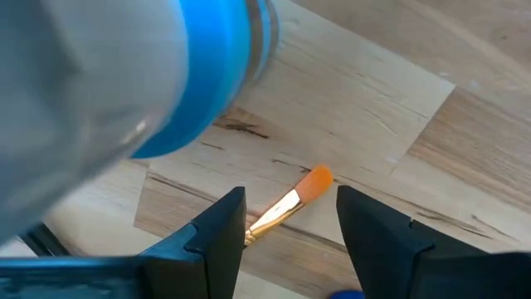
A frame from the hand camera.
* **the orange-tipped brush at pixel 300,193 lateral position vs fingertips:** 0.3 cm to the right.
* **the orange-tipped brush at pixel 300,193 distance along gripper axis:** 1.4 cm.
